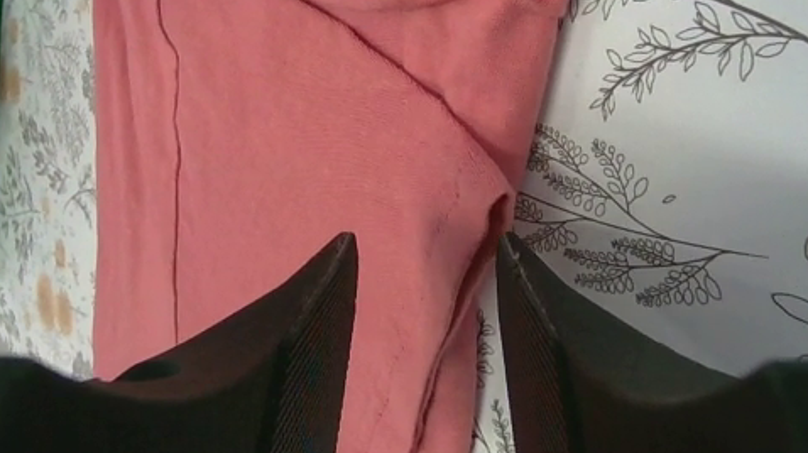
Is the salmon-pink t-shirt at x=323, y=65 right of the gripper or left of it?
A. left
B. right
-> A.
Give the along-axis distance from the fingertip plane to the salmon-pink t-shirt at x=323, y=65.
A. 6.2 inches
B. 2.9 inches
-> B.
